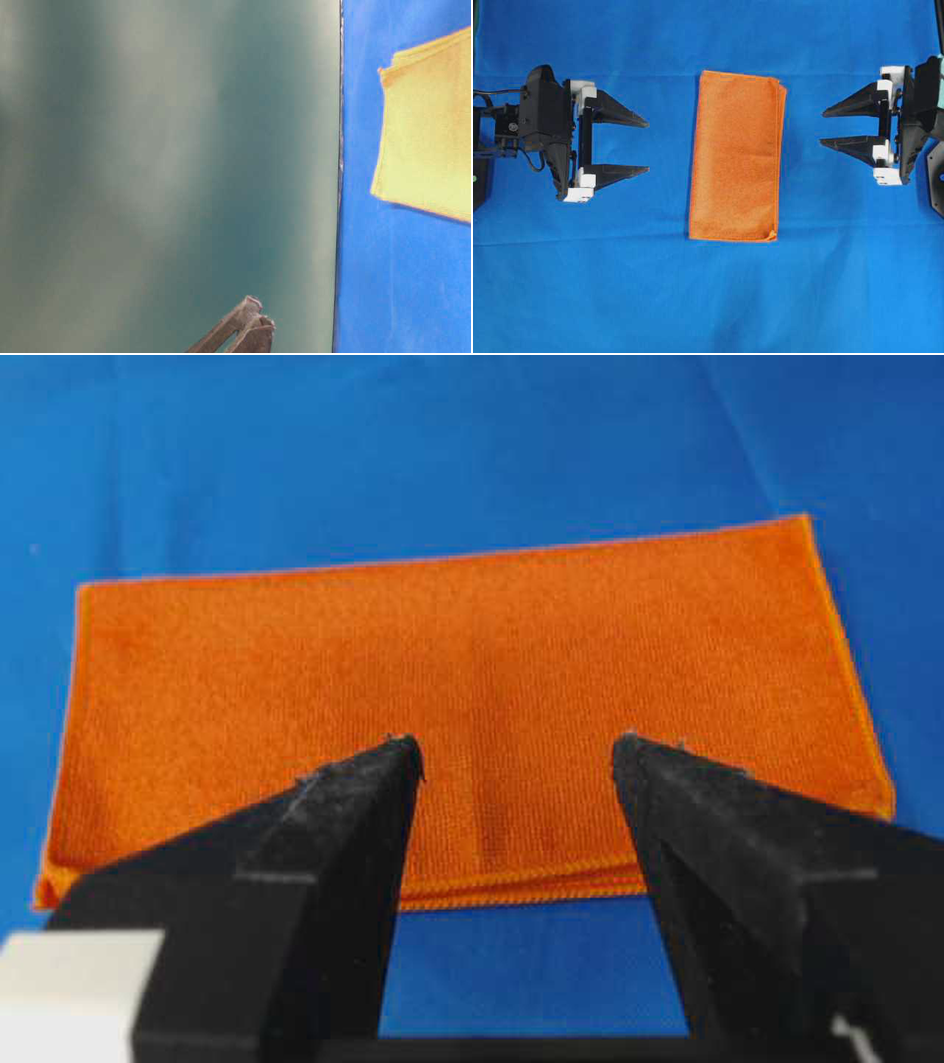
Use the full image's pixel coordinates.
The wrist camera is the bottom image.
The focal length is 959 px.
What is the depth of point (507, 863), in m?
0.316
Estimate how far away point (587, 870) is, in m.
0.313
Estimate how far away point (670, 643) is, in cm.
36.7
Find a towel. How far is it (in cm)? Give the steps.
Location: (459, 710)
Edges: (60, 767), (860, 692)
Apparent size = √((860 - 60)² + (767 - 692)²) = 804 px
Physical size ≈ 28.9 cm
Depth = focal length · physical size / apparent size = 959 · 28.9 / 804 = 34.5 cm
